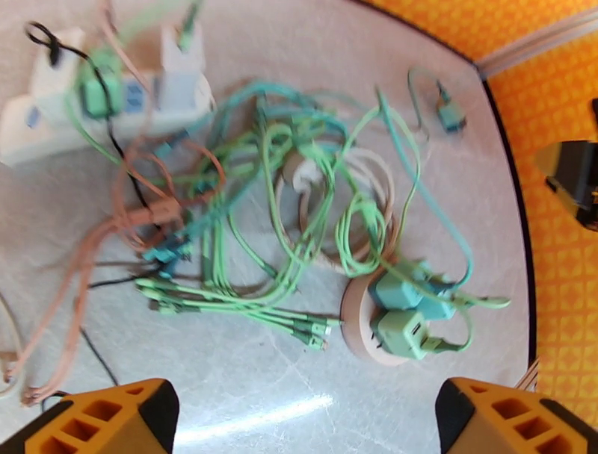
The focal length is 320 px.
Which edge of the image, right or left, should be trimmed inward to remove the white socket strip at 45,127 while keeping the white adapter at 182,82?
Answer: left
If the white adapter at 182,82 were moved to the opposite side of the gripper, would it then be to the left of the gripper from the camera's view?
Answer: no
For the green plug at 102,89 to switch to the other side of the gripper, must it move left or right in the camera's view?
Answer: right
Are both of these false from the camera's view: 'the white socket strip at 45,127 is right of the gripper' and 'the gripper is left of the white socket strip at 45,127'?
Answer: yes
